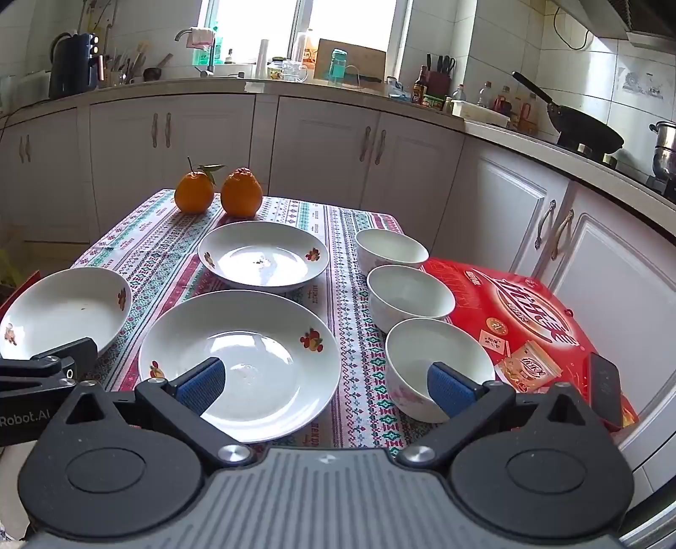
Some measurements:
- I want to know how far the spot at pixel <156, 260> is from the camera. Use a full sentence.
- From the viewpoint of this photo, the spot at pixel <156, 260> is 41.0 cm away.
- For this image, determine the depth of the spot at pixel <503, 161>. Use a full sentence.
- The spot at pixel <503, 161> is at a depth of 85.8 cm.
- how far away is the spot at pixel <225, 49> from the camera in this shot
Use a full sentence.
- Seen from the camera, the spot at pixel <225, 49> lies at a depth of 123.3 cm.
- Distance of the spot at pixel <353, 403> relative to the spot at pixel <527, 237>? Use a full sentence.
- The real-world distance between the spot at pixel <527, 237> and the spot at pixel <353, 403> is approximately 76.9 cm.
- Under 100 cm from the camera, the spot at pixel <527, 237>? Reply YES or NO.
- YES
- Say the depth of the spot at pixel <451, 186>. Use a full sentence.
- The estimated depth of the spot at pixel <451, 186> from the camera is 122.2 cm.
